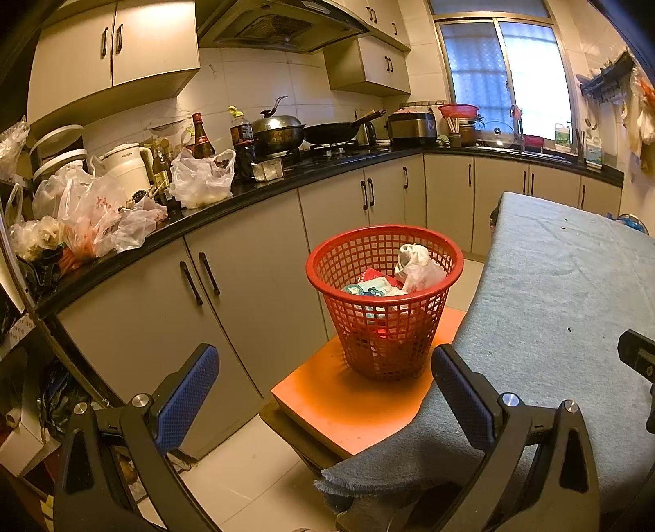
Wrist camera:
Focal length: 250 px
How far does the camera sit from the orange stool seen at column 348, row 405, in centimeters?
33
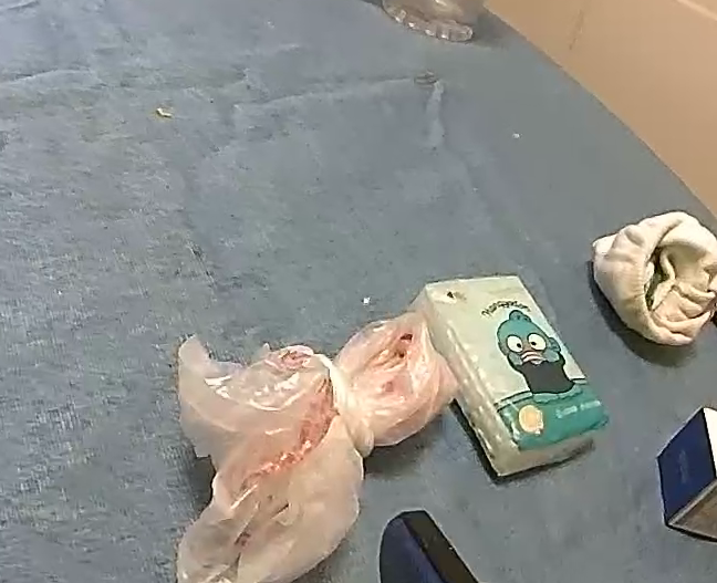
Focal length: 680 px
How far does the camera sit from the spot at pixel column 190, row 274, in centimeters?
25
